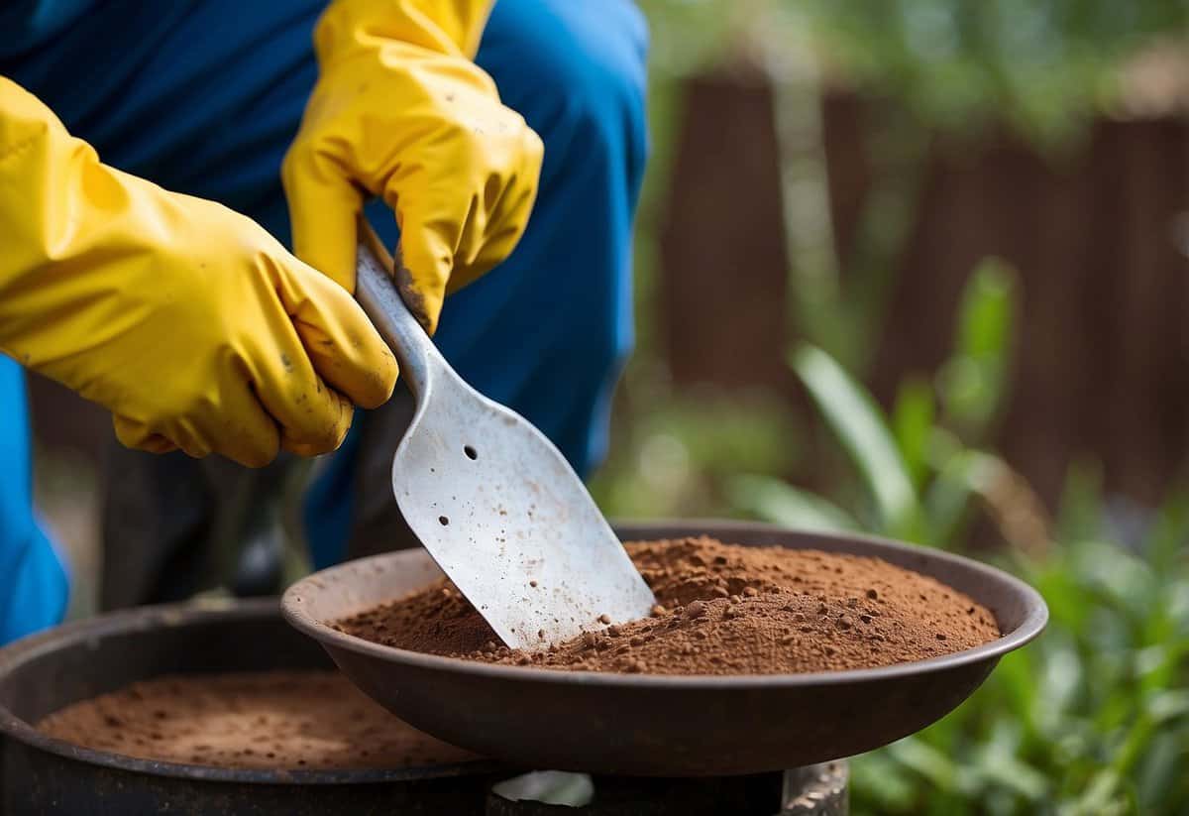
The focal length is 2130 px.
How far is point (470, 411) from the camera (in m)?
1.054
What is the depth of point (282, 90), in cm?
126.9
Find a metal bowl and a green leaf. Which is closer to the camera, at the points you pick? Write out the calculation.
Metal bowl: at (662, 706), depth ~ 89.6 cm
Green leaf: at (861, 438), depth ~ 162.4 cm
Compare the depths: 89.6 < 162.4
Closer: metal bowl
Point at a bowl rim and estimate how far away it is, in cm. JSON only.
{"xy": [697, 685], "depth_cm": 88.7}
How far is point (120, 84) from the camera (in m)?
1.240
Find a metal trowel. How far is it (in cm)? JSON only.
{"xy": [494, 493], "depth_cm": 105.3}
